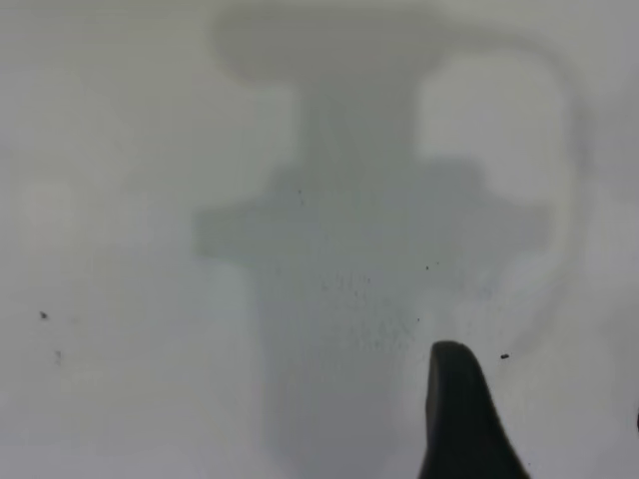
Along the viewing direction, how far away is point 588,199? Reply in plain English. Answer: The camera sees point 588,199 at a depth of 0.270 metres.
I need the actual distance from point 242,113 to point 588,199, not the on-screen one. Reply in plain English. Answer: The actual distance between point 242,113 and point 588,199 is close to 0.156 metres.
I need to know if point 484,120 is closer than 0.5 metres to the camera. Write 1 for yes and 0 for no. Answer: 1
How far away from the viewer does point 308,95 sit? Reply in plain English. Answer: The camera sees point 308,95 at a depth of 0.262 metres.
